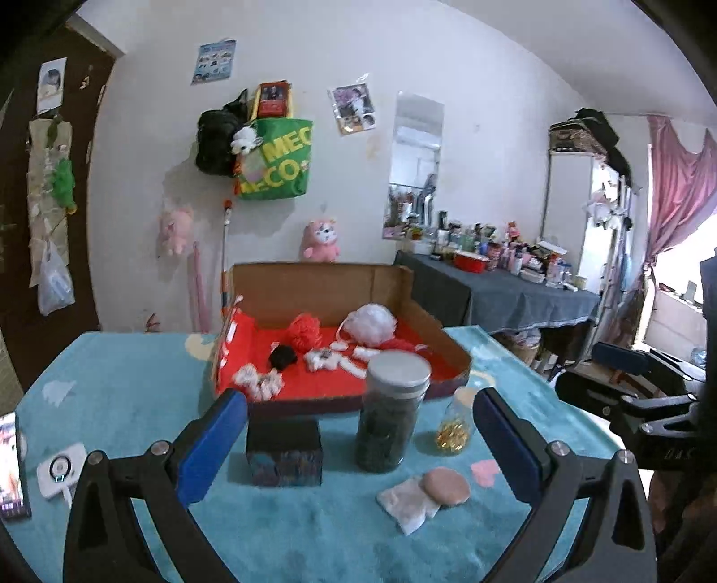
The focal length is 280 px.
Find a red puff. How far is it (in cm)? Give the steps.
Location: (302, 332)
Endpoints: (286, 335), (319, 330)
Size in the image = √((319 - 286)² + (335 - 330)²) = 33 px
Actual size ≈ 5.8 cm
Depth = focal length · actual size / size in the image = 280 · 5.8 / 33 = 49.2 cm
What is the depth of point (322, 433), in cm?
30.6
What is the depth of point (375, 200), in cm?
135.4
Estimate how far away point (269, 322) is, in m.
0.531
